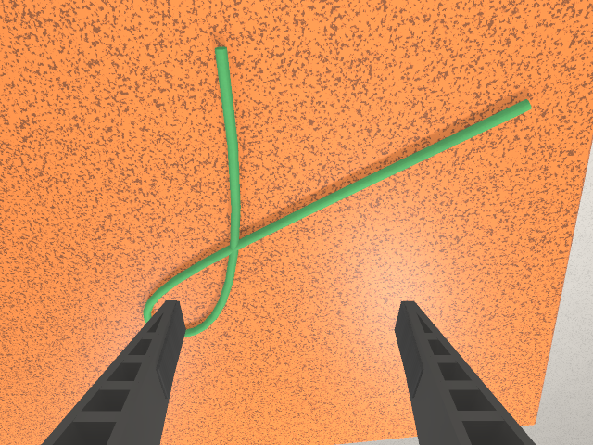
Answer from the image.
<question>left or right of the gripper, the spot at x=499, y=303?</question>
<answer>right</answer>
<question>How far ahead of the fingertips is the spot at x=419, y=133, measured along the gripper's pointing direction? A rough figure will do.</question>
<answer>~3 inches</answer>
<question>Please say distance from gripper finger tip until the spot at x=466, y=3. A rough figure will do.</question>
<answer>~5 inches</answer>
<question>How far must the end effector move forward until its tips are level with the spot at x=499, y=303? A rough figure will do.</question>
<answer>~3 inches</answer>
